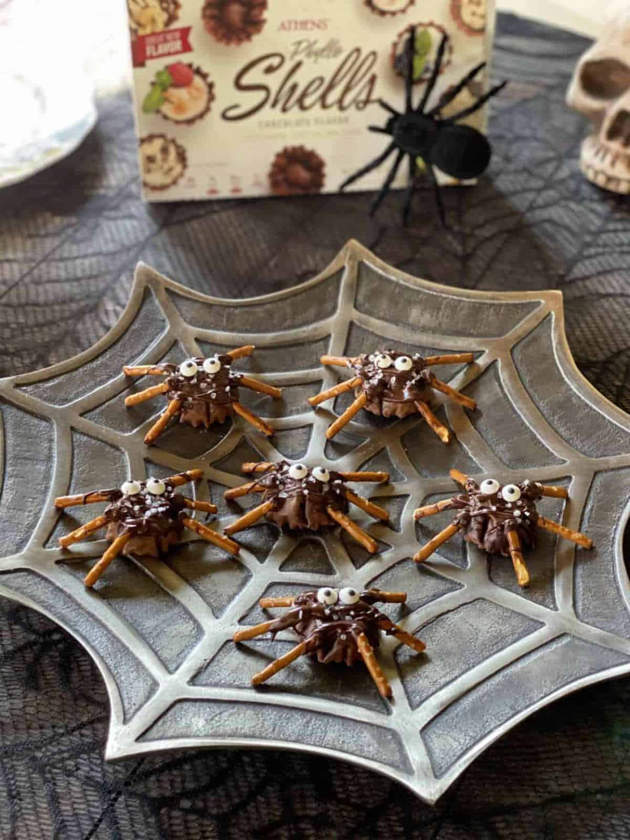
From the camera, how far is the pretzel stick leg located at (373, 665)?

~63.8 centimetres

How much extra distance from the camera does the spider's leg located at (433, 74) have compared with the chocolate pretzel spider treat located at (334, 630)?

~26.2 centimetres

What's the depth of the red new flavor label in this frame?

~89.4 centimetres

